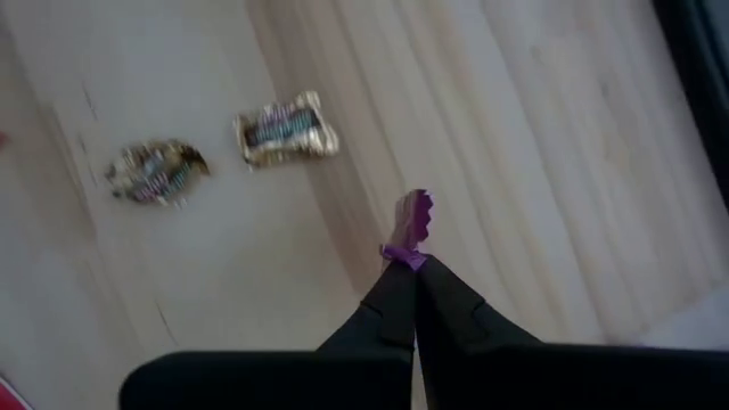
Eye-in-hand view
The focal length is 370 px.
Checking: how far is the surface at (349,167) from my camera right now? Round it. about 21 cm
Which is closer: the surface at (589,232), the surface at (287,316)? the surface at (287,316)
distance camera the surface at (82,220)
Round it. about 19 cm
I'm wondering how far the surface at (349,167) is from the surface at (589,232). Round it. about 16 cm
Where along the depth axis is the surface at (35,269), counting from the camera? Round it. about 18 cm
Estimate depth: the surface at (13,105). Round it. about 18 cm
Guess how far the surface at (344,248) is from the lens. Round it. about 21 cm
